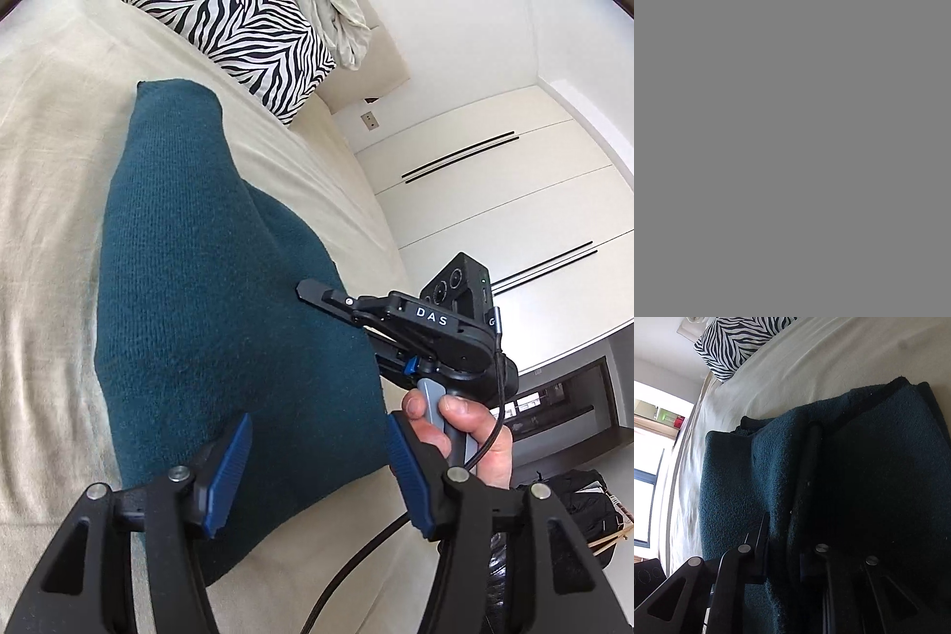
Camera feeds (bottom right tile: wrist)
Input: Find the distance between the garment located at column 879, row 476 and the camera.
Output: Roughly 110 millimetres.
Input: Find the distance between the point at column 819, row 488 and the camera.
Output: Roughly 132 millimetres.
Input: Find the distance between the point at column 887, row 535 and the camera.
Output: Roughly 96 millimetres.
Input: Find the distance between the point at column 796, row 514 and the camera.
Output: Roughly 97 millimetres.
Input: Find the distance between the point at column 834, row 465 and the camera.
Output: Roughly 132 millimetres.
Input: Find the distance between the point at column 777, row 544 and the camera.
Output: Roughly 92 millimetres.
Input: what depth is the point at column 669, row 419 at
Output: 1911 millimetres.
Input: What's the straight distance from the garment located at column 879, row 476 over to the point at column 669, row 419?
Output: 2784 millimetres
